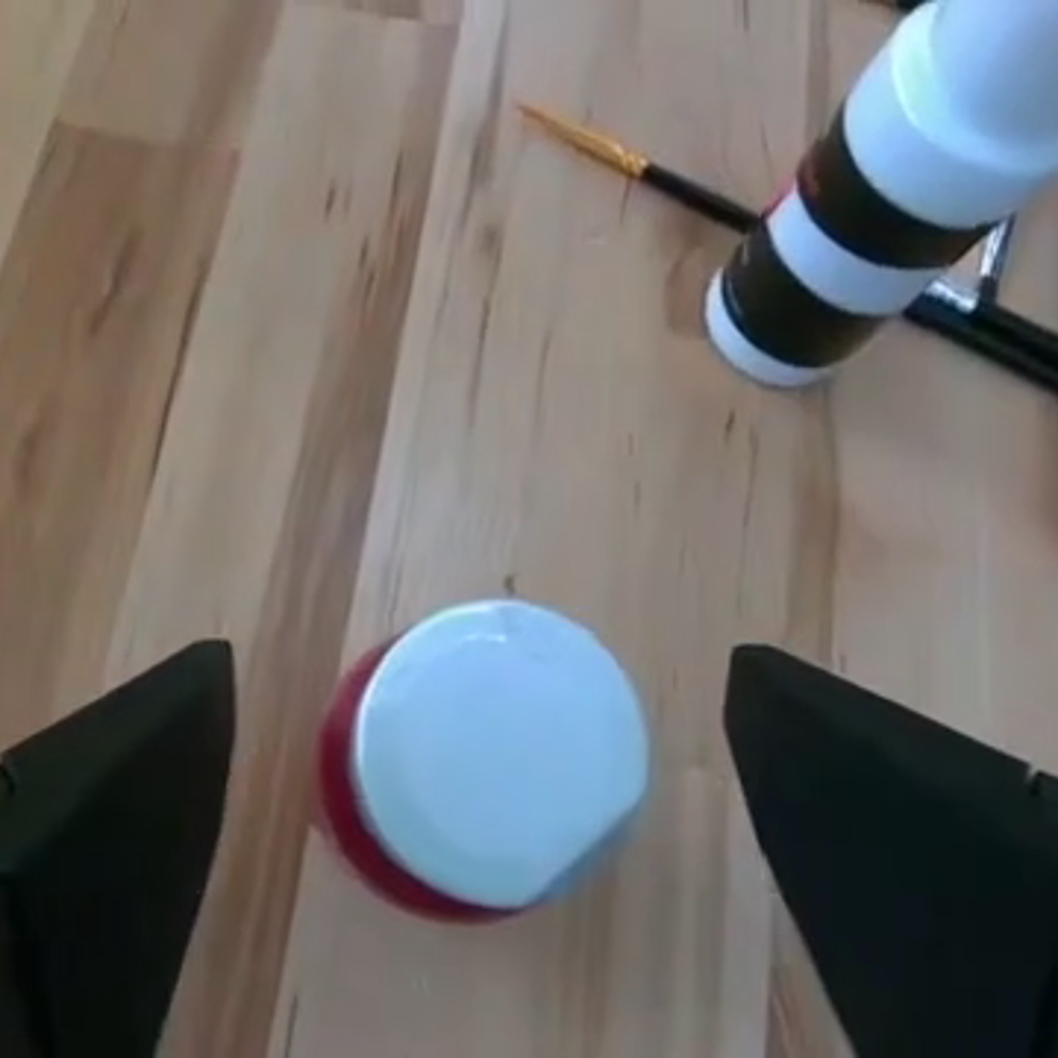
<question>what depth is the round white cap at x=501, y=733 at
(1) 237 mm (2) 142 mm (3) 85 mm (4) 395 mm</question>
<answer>(3) 85 mm</answer>
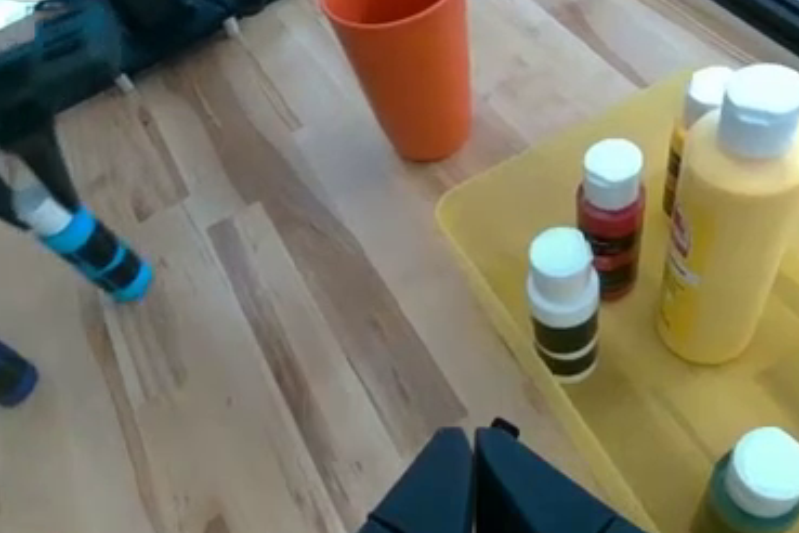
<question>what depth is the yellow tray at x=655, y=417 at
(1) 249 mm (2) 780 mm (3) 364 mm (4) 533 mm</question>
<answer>(3) 364 mm</answer>
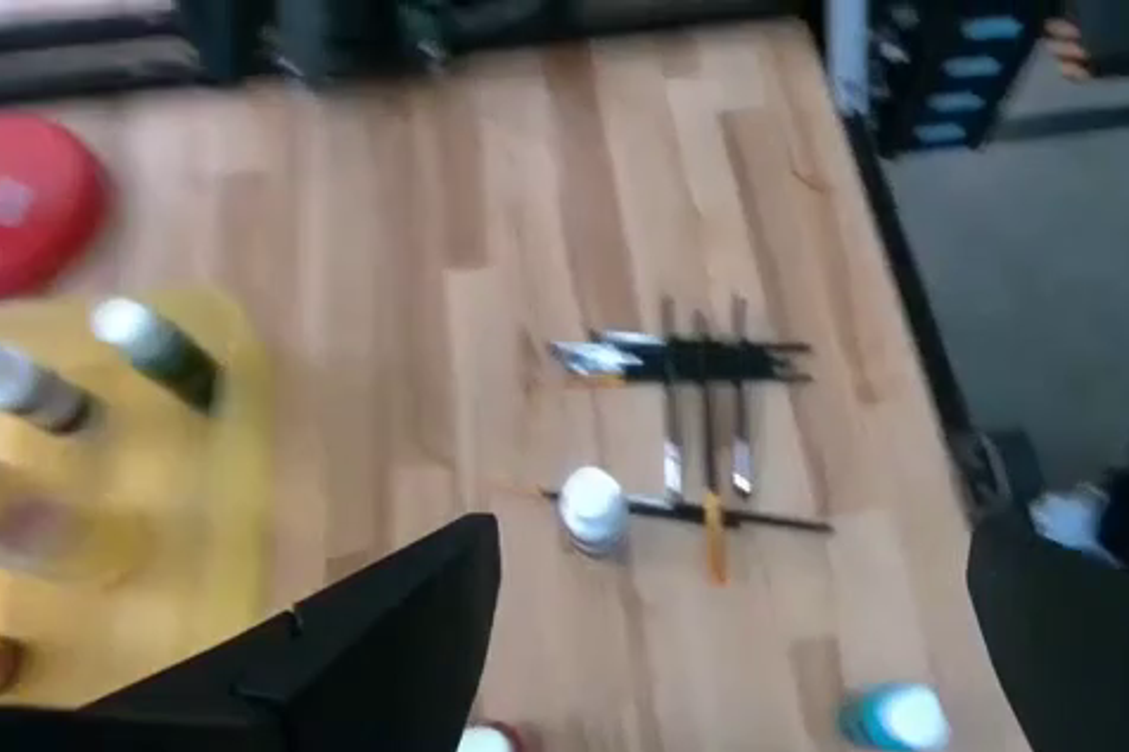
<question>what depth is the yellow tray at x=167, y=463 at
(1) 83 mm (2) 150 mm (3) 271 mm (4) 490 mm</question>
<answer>(4) 490 mm</answer>
